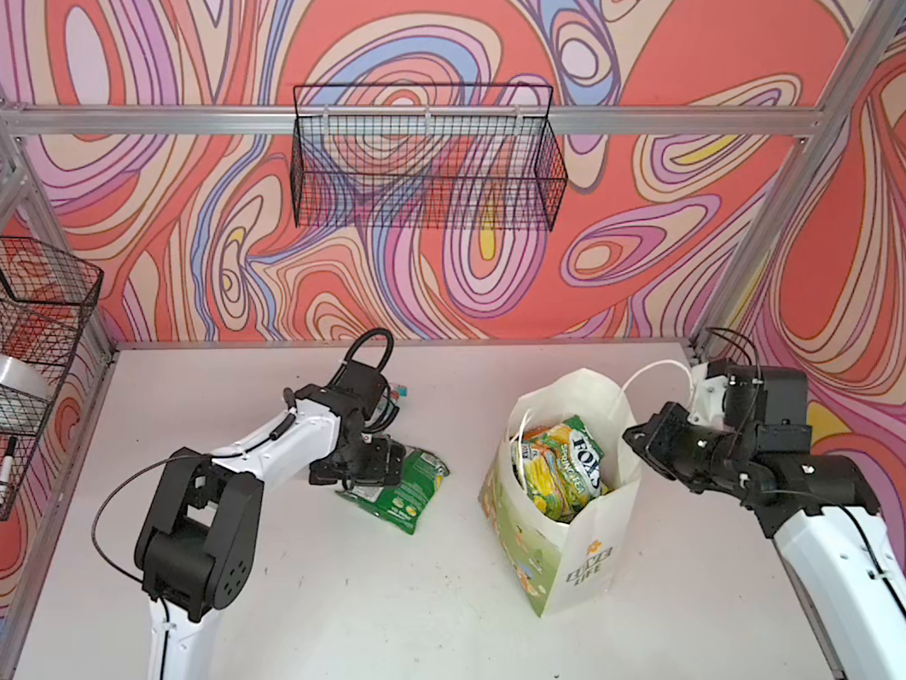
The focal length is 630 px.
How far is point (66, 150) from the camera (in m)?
0.966
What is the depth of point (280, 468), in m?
0.638
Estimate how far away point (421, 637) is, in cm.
87.1
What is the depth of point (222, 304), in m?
1.202
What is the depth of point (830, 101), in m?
0.902
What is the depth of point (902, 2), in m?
0.796
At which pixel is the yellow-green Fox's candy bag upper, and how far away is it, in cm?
(560, 464), 82.9 cm
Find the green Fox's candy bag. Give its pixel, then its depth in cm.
(403, 503), 97.3 cm
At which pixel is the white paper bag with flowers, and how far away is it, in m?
(558, 565), 0.765 m
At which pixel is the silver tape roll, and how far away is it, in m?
(8, 374), 0.748 m
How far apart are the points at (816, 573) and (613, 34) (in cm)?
75.9
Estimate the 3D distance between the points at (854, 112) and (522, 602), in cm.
84.7
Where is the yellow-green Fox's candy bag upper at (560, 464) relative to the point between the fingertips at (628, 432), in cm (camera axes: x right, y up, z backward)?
-7.5, -4.4, -3.9
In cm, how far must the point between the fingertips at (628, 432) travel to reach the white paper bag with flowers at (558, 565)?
18.9
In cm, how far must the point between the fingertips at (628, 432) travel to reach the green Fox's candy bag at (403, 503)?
35.3
